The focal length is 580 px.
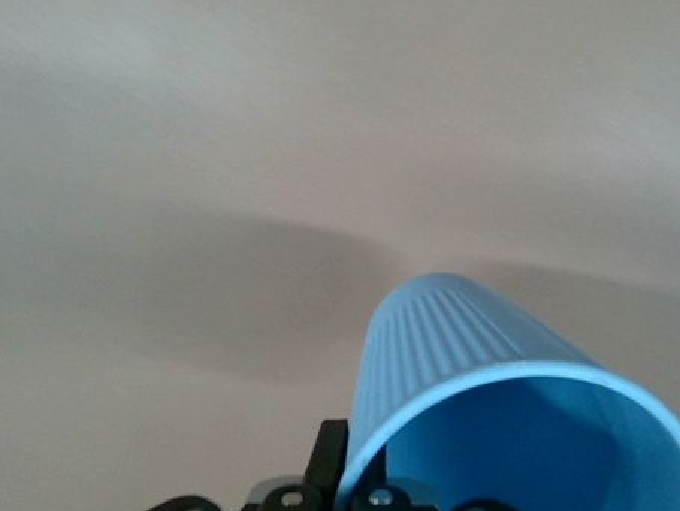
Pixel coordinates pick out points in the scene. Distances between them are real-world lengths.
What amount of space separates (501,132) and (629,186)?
6.7 cm

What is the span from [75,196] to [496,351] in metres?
0.24

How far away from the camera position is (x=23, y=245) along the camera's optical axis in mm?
304

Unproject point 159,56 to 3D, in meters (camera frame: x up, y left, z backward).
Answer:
(0.093, 0.084, -0.277)

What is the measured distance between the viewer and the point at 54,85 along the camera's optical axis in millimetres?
285

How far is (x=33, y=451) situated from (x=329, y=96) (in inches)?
9.86

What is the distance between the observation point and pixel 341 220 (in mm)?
284

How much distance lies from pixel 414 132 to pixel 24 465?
27.8 cm

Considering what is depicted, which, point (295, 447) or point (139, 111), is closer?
point (139, 111)

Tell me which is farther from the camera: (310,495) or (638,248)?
(638,248)

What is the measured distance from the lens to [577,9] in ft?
0.83

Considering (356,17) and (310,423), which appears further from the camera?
(310,423)

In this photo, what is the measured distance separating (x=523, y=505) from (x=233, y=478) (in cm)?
18.9

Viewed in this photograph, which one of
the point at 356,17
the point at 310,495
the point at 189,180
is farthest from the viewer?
the point at 189,180

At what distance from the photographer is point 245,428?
0.31m

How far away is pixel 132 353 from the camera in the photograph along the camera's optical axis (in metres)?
0.31

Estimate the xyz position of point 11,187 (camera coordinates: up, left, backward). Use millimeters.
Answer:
(33, 161, -298)

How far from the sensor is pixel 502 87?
0.862 ft

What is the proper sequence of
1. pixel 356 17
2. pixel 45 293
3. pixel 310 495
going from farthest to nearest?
pixel 45 293
pixel 356 17
pixel 310 495

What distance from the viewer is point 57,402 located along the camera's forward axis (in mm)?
321

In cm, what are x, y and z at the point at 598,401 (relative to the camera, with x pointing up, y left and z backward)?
(-4.4, -7.8, -16.8)

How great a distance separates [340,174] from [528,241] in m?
0.10

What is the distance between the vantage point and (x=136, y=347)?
0.31 m
